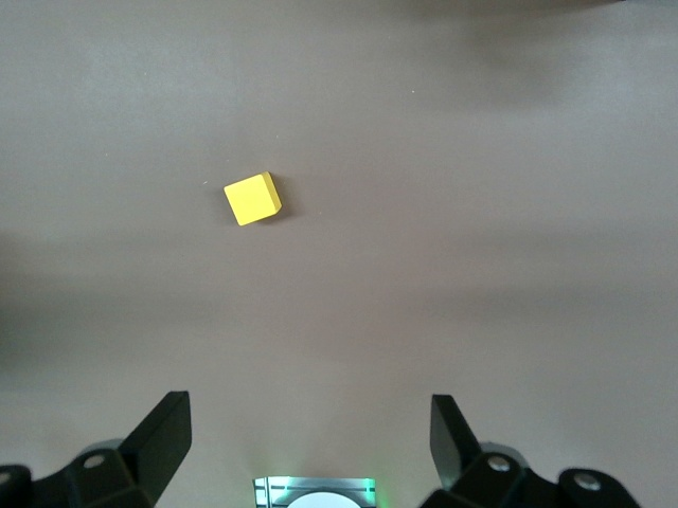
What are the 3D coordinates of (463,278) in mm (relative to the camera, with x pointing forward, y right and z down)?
(556, 165, 32)

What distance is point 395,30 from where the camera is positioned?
0.473 meters

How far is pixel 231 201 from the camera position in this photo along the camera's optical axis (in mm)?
485

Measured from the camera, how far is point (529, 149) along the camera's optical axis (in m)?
0.506

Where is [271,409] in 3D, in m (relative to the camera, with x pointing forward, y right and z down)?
(0.625, -0.107, 0.235)

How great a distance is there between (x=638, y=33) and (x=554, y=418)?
1.718 ft

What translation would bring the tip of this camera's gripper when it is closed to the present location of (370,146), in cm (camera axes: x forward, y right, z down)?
(34.7, 4.6, -19.6)

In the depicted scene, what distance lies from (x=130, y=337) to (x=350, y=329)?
1.053 feet

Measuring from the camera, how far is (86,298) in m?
0.581

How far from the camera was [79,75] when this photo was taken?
19.55 inches

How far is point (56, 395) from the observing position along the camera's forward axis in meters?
0.628

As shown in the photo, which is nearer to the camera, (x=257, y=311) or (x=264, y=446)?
(x=257, y=311)

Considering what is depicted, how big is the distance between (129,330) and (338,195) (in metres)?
0.363

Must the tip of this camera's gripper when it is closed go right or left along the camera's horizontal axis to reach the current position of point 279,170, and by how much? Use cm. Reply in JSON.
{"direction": "left", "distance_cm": 6.9}

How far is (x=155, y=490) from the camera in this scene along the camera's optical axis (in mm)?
122

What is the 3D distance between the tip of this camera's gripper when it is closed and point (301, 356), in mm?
444

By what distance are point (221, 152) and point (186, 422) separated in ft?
1.399

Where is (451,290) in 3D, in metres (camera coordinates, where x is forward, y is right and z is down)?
(0.561, 0.151, 0.048)

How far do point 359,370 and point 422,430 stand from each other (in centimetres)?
14.2

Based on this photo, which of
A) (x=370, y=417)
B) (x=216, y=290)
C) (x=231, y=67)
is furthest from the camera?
(x=370, y=417)

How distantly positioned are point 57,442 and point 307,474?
1.331ft

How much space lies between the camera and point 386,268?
55.5 cm

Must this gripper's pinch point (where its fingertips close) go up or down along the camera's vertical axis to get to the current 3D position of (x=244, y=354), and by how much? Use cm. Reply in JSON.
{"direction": "down", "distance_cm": 8.4}

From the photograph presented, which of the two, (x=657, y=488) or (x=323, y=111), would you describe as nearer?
(x=323, y=111)

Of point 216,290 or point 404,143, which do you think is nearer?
point 404,143

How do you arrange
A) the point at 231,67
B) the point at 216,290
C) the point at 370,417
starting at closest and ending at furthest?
the point at 231,67 < the point at 216,290 < the point at 370,417

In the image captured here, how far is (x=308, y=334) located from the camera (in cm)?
58.7
